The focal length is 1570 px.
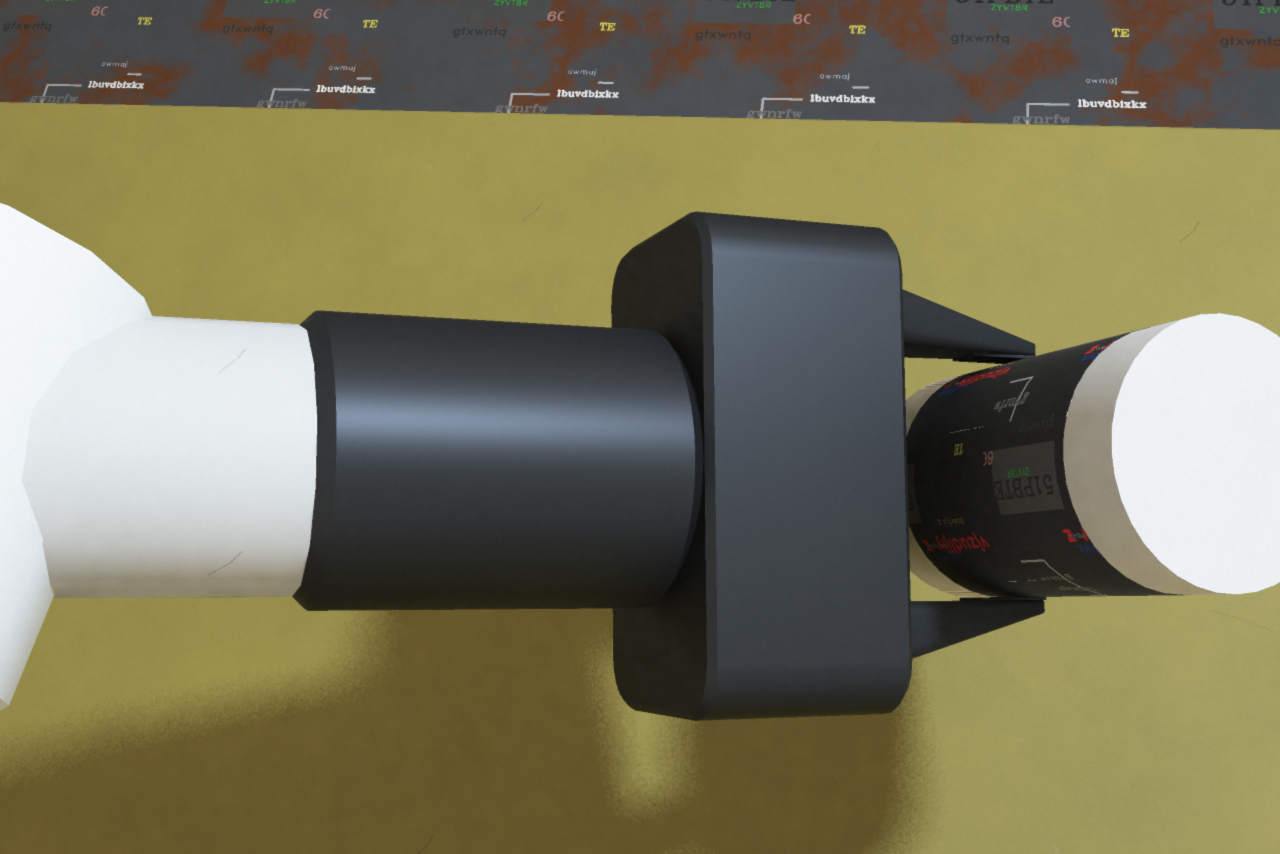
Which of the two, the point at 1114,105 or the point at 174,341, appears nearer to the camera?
the point at 174,341

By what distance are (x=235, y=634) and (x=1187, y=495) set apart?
0.971 ft

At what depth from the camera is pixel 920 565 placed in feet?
1.224

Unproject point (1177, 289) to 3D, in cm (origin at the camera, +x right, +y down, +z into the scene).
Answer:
(16.8, -4.3, 49.3)

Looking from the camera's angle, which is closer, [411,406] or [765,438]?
[411,406]

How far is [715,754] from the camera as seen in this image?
1.467ft

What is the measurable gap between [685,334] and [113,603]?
25.6 centimetres

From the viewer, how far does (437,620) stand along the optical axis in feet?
1.560

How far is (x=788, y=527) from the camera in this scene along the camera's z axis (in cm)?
31.0

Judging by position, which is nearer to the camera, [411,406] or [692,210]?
[411,406]

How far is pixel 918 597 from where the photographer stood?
460 mm

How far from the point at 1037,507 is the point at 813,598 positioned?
0.164 ft

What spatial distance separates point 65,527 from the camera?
0.269 metres

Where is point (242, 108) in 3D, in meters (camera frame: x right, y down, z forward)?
(-0.144, -0.116, 0.572)

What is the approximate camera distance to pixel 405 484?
0.284 m

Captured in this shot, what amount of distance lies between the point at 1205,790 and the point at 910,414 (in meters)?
0.145

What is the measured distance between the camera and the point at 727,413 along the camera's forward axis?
0.308 meters

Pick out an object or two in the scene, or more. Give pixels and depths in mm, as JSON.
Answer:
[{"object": "bottle", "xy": [1103, 468], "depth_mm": 297}]
